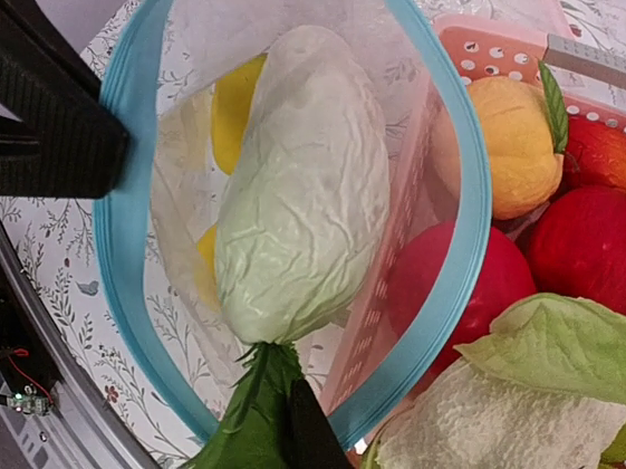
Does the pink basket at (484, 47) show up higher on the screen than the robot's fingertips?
Yes.
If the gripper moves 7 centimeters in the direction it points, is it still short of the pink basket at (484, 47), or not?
Yes
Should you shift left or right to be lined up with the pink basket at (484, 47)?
Pretty sure it's right.
